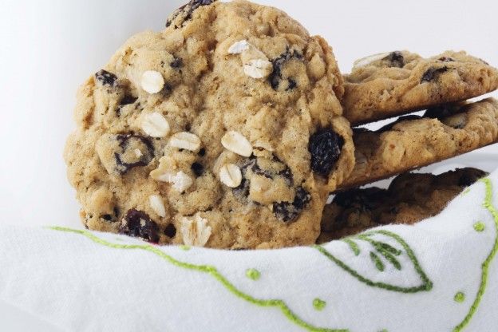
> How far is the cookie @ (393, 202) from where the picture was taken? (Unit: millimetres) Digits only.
312
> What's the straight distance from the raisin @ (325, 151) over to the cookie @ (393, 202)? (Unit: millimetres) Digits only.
40
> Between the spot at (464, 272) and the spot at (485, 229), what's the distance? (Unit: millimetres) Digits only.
14
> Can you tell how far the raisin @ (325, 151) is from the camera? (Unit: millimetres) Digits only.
280
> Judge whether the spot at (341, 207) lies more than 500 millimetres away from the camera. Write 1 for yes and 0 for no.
0
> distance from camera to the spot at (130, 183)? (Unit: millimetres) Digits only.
287
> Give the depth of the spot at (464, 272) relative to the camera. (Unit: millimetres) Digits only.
251
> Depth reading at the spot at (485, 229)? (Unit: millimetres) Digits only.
259
